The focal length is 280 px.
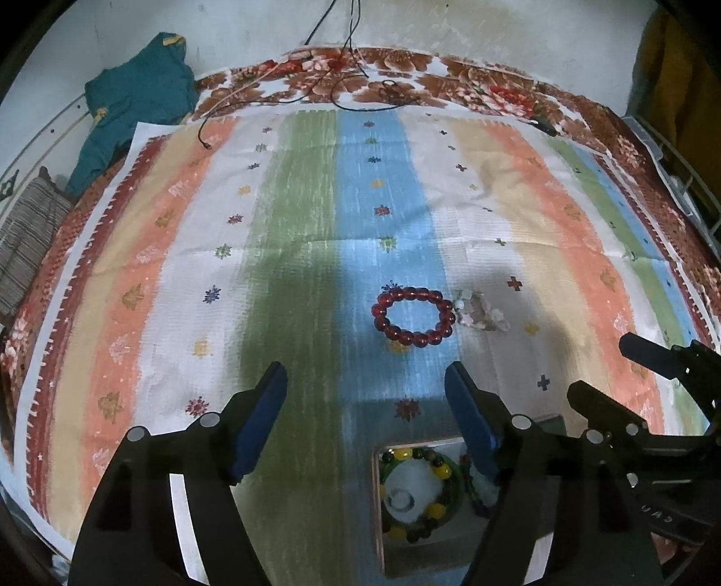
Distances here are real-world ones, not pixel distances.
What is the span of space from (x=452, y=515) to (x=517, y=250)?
0.992 ft

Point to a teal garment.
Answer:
[135, 104]

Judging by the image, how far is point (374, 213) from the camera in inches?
13.10

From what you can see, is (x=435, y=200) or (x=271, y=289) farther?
(x=435, y=200)

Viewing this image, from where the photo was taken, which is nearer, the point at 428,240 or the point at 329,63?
the point at 428,240

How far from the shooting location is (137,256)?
0.951 ft

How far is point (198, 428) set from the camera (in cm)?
7.2

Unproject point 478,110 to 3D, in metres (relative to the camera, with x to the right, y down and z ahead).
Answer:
(0.287, -0.475, 0.544)

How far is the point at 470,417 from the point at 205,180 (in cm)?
46.9

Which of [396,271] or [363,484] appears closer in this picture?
[363,484]

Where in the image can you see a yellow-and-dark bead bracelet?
[417, 492]

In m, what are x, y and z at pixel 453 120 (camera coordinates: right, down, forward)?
(0.193, -0.390, 0.497)

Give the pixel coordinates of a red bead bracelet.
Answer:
(412, 316)

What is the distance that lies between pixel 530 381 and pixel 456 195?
26.0 centimetres

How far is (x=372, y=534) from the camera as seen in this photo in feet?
0.520

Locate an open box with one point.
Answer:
(422, 559)

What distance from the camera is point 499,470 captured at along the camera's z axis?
62 mm

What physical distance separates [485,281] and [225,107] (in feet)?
2.328

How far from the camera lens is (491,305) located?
271mm

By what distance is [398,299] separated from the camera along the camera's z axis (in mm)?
273

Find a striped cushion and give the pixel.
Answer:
(27, 239)

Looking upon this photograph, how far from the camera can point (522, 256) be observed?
11.98 inches
